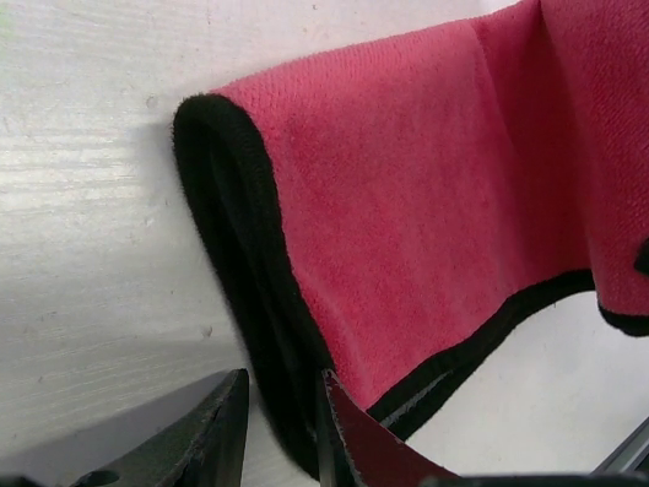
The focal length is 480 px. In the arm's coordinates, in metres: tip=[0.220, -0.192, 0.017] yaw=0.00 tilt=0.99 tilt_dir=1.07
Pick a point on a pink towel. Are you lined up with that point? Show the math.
Pink towel: at (400, 195)
Going straight down, the gripper lands at: (275, 375)
Error right in the picture ≈ 0.051 m
Error up in the picture ≈ 0.063 m
Picture right, in the arm's axes = (cos(yaw), sin(yaw)) = (cos(0.00), sin(0.00)) = (1.000, 0.000)
Picture up, in the arm's axes = (-sin(yaw), cos(yaw)) = (0.000, 1.000)
Move = error right × picture right + error up × picture up = 0.051 × (1.000, 0.000) + 0.063 × (0.000, 1.000) = (0.051, 0.063) m
Goal = tip + move = (0.220, -0.192) + (0.051, 0.063) = (0.271, -0.129) m
Distance to move = √(0.051² + 0.063²) = 0.081 m
Lined up (within 0.02 m)? 0.081 ≥ 0.02, so no
